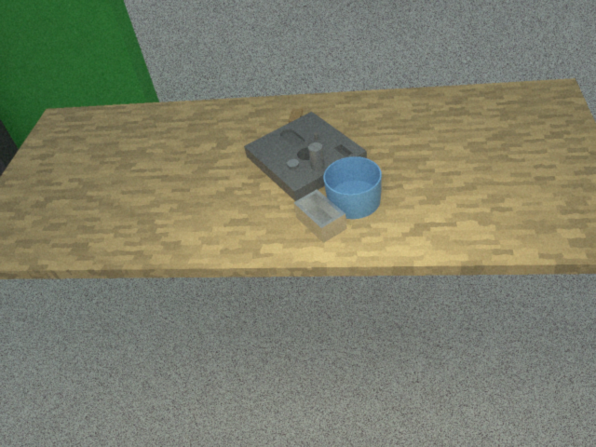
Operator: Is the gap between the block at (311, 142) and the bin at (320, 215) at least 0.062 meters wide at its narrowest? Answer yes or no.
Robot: no
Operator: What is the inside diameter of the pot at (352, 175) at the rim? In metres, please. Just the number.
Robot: 0.105
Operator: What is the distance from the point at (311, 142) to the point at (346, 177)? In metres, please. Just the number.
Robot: 0.134
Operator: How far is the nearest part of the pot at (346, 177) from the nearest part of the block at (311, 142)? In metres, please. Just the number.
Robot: 0.020
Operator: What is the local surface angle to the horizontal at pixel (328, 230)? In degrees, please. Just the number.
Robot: 89
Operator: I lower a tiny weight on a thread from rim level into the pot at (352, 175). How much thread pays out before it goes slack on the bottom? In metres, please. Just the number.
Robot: 0.059
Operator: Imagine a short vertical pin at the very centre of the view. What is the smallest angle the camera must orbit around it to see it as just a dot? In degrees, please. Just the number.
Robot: 45
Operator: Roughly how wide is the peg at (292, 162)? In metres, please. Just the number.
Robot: 0.025
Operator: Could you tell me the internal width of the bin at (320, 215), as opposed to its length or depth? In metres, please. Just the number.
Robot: 0.042
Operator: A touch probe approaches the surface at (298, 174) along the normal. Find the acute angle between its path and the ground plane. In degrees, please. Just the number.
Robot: 90
